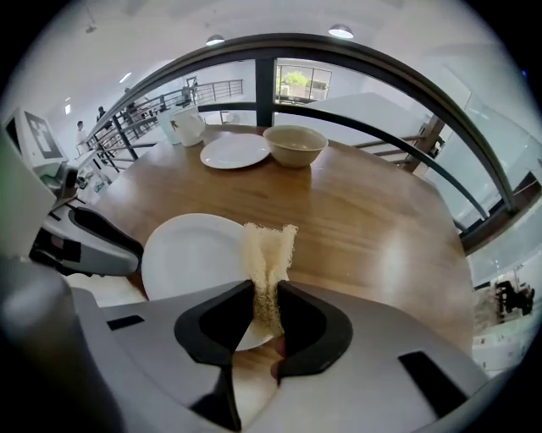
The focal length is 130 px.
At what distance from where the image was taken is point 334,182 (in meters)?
0.210

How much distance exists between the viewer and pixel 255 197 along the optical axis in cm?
18.5

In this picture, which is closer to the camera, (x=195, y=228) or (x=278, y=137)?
(x=195, y=228)

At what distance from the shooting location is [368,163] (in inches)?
10.28

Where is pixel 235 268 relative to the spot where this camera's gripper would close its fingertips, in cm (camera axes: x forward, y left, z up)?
(1.9, 2.9, 0.2)

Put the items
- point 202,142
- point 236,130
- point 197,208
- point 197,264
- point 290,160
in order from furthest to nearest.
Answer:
point 236,130, point 202,142, point 290,160, point 197,208, point 197,264

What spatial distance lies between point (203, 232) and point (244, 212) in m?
0.058

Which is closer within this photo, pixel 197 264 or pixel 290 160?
pixel 197 264

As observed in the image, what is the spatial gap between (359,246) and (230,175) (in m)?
0.225

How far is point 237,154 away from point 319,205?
0.634ft

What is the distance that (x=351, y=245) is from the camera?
0.145 m

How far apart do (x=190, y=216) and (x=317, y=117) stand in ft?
1.474

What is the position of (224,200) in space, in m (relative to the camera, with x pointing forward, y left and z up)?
(0.181, 0.066, 0.026)

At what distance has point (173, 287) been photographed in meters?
0.107

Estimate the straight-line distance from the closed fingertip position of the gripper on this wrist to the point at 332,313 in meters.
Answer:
0.065

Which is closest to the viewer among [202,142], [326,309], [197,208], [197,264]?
[326,309]

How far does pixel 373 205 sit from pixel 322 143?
141 millimetres

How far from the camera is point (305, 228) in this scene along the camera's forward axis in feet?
0.518

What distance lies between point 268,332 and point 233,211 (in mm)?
143

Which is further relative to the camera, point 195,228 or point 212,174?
point 212,174

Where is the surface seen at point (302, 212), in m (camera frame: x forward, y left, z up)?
(0.172, -0.044, 0.008)

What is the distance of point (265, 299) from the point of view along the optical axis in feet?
0.302

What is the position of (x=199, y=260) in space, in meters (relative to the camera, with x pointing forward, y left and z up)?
(0.126, 0.076, -0.045)

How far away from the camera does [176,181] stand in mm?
208

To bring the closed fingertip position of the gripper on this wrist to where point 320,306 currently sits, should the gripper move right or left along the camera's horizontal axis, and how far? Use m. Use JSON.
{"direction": "right", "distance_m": 0.035}

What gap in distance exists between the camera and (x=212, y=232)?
0.454 feet

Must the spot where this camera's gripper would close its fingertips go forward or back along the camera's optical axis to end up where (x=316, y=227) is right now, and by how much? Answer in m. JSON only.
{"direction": "forward", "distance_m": 0.053}
